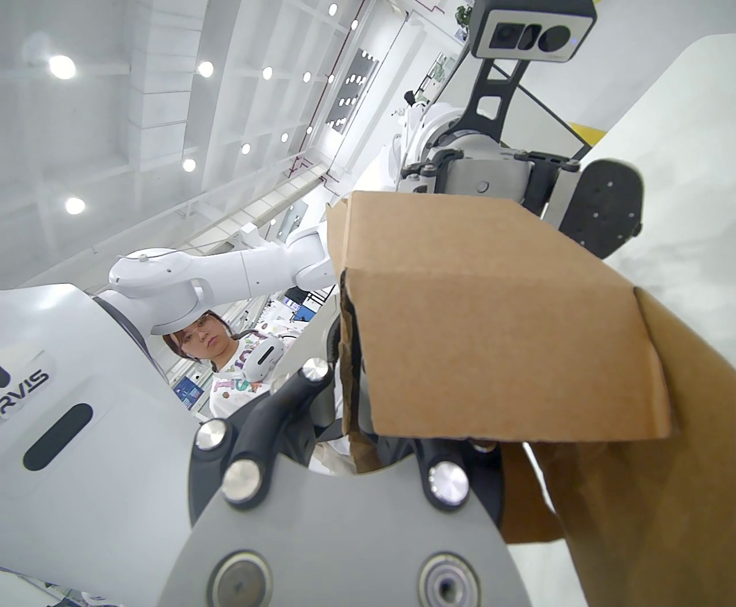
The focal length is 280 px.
Q1. How far away from the viewer does the point at 292,212 sit? Use cm. A rough figure will do. Number only.
A1. 632

Q2. Depth estimate for the cardboard near 488,321, please. Use cm. A rough figure will do. Number only.
A2. 7

Q3. The point at 117,52: how much farther than the point at 538,288? Use cm. A rough figure will do. Number only.
A3. 282

Q4. Tell me how far it is between the cardboard near 488,321 and the point at 292,212. Use cm. A rough figure will do. Number only.
A4. 670

